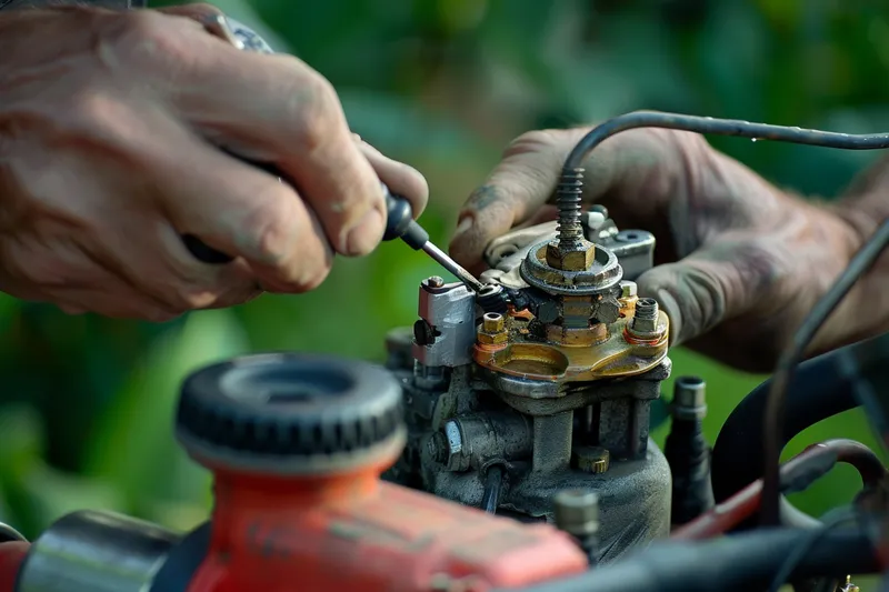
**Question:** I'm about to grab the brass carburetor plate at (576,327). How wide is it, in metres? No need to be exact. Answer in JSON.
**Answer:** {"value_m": 0.06}

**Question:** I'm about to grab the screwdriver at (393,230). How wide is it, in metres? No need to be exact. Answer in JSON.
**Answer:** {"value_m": 0.02}

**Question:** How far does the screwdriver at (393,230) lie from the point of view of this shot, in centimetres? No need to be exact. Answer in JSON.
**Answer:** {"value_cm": 57}

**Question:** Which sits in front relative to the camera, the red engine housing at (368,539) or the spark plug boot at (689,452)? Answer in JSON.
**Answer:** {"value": "red engine housing"}

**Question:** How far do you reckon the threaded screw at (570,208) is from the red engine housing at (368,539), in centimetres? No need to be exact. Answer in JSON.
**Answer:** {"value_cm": 17}

